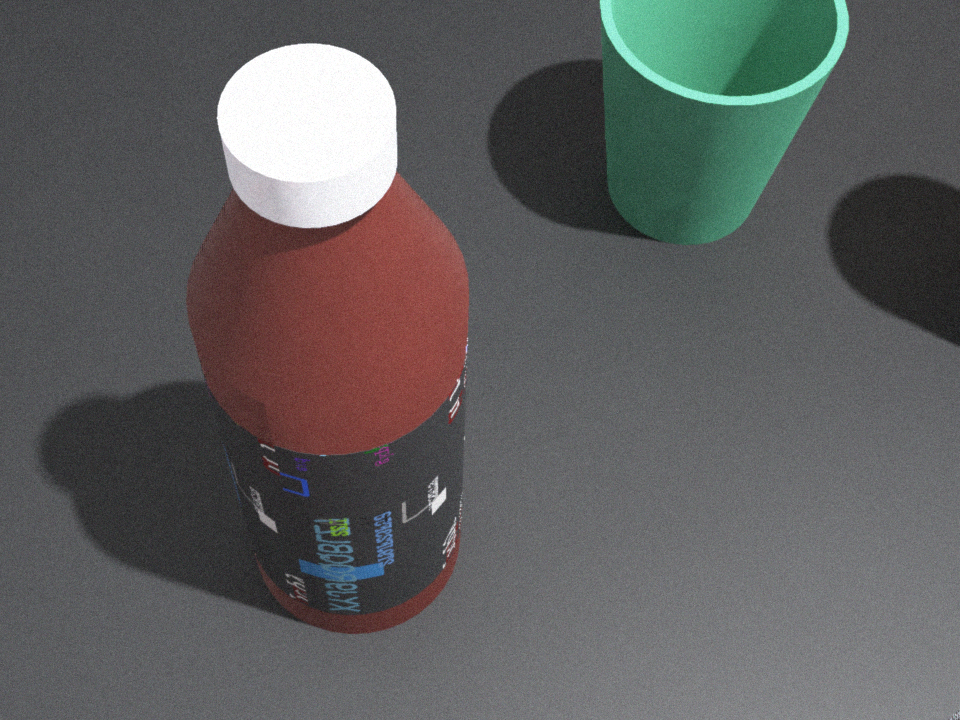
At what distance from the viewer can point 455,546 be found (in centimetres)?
38.4

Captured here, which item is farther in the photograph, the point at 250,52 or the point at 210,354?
the point at 250,52

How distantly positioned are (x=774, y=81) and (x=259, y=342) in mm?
229

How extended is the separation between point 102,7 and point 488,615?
0.843 ft

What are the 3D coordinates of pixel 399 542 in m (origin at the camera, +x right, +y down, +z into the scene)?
(-0.019, 0.043, 0.339)

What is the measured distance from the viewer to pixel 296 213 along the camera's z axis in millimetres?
242

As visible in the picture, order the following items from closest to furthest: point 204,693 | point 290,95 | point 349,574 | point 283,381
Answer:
1. point 290,95
2. point 283,381
3. point 349,574
4. point 204,693

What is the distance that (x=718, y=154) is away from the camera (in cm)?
40.2

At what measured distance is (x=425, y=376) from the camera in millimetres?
280

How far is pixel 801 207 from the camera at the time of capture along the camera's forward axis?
0.46 m

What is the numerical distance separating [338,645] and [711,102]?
0.576ft

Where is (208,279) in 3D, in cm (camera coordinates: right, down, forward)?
(-5.2, -1.5, 27.4)

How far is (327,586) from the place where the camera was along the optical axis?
1.168 ft

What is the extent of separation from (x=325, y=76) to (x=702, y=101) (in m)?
0.16

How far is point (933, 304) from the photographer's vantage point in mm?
444

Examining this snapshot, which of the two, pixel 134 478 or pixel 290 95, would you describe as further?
pixel 134 478

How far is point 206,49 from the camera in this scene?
0.49 metres

